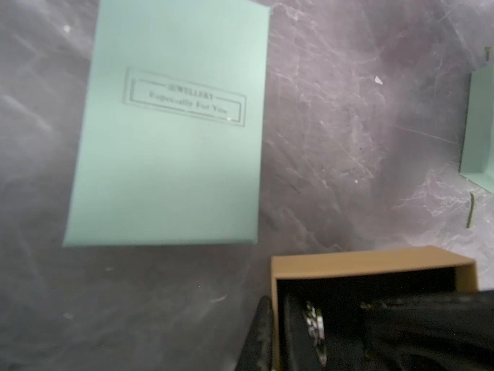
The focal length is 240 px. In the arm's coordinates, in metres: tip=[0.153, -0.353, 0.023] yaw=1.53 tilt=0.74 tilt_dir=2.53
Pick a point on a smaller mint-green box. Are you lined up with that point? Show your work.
Smaller mint-green box: pixel (493, 132)
Going straight down, the gripper lands at: (269, 295)
Offset right in the picture ≈ 0.158 m
Offset up in the picture ≈ 0.084 m
Picture right, in the arm's axes = (cos(yaw), sin(yaw)) = (cos(1.53), sin(1.53)) = (0.041, 0.999)
Picture up, in the arm's axes = (-sin(yaw), cos(yaw)) = (-0.999, 0.041)
Move = offset right * picture right + offset up * picture up = 0.158 * (0.041, 0.999) + 0.084 * (-0.999, 0.041) = (-0.077, 0.161) m
Target = tip + move = (0.153, -0.353) + (-0.077, 0.161) = (0.076, -0.192) m
Length of the move = sqrt((-0.077)^2 + 0.161^2) = 0.178 m
Lined up (within 0.02 m)? 0.178 >= 0.02, so no
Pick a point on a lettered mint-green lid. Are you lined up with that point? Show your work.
Lettered mint-green lid: pixel (169, 113)
Going straight down, the gripper lands at: (269, 295)
Offset right in the picture ≈ -0.044 m
Offset up in the picture ≈ 0.062 m
Picture right, in the arm's axes = (cos(yaw), sin(yaw)) = (cos(1.53), sin(1.53)) = (0.041, 0.999)
Picture up, in the arm's axes = (-sin(yaw), cos(yaw)) = (-0.999, 0.041)
Move = offset right * picture right + offset up * picture up = -0.044 * (0.041, 0.999) + 0.062 * (-0.999, 0.041) = (-0.064, -0.041) m
Target = tip + move = (0.153, -0.353) + (-0.064, -0.041) = (0.089, -0.394) m
Length of the move = sqrt((-0.064)^2 + (-0.041)^2) = 0.076 m
Lined up (within 0.02 m)? 0.076 >= 0.02, so no
